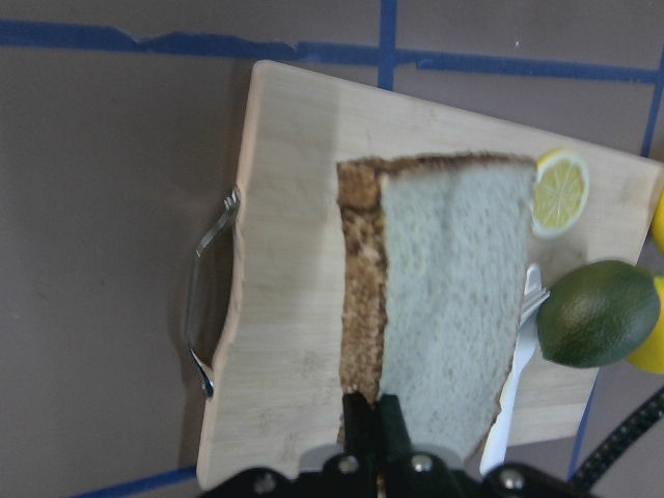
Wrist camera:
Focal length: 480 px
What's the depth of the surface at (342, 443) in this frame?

13.2 centimetres

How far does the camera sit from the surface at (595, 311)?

30.8 centimetres

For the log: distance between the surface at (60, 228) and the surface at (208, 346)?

9.6 centimetres

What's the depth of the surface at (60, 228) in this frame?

22.2 centimetres

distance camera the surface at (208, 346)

26.9 centimetres

